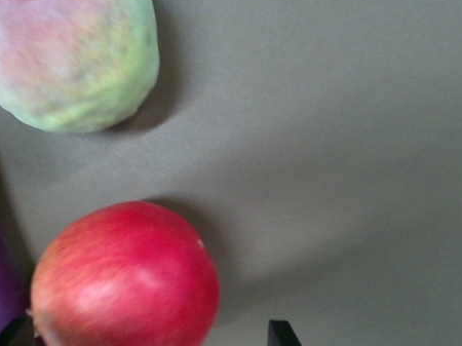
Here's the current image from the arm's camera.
Aligning the fingers with the red fruit at <124, 292>, as seen in the wrist camera, takes a vertical move of 20mm up.
The red fruit at <124, 292> lies to the gripper's left.
